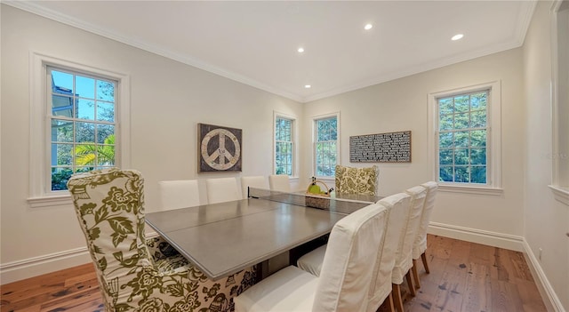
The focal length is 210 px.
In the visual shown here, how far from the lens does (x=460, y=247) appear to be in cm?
302

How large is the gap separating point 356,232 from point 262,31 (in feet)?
9.13

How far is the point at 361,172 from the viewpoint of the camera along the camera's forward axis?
3266mm

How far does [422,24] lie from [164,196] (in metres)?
3.61

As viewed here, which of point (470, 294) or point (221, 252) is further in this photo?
point (470, 294)

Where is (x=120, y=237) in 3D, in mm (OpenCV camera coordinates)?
(-789, 393, 1026)

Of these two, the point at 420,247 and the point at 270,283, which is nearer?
the point at 270,283

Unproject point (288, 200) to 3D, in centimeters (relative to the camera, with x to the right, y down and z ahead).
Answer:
(5, 53, 254)

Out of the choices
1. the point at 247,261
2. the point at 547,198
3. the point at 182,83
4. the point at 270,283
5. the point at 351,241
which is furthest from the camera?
the point at 182,83

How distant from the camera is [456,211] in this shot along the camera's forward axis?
3355 millimetres

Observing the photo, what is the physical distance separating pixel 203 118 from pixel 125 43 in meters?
1.40

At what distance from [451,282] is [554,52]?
2.22 meters

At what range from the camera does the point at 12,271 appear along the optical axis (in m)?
2.17

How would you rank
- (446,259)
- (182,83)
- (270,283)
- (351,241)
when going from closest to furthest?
(351,241) < (270,283) < (446,259) < (182,83)

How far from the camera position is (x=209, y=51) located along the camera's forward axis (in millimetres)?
3258

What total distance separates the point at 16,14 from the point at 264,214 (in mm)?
3296

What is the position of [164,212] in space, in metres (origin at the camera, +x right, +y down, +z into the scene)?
(-1.14, 0.54, 2.02)

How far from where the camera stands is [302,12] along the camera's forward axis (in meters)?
2.40

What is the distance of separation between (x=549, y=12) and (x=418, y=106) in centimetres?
198

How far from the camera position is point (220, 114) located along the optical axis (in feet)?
12.8

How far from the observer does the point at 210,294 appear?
51.3 inches

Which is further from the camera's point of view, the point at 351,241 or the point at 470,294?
the point at 470,294

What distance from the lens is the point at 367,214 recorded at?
0.89 m
